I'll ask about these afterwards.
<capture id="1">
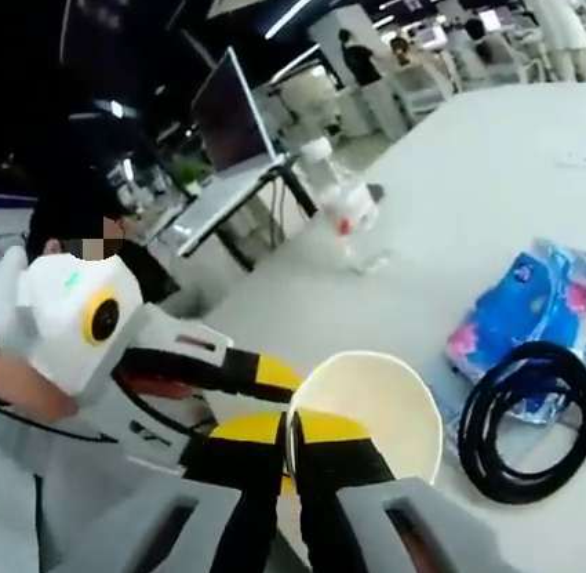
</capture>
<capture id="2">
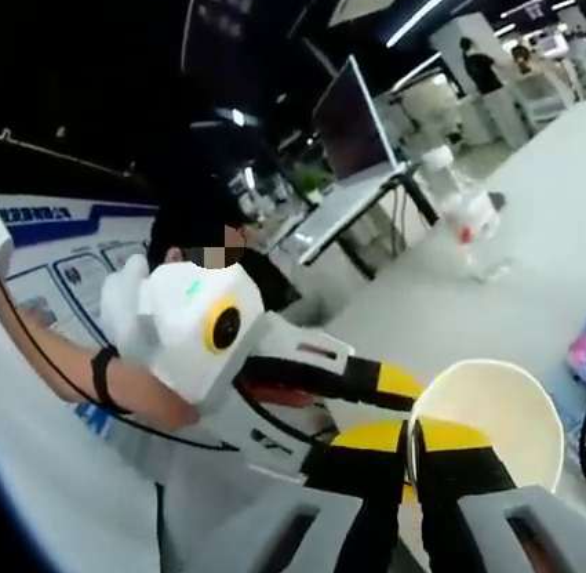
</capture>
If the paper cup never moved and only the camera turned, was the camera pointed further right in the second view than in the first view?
no
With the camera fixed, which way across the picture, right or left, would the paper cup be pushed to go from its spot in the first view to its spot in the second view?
right
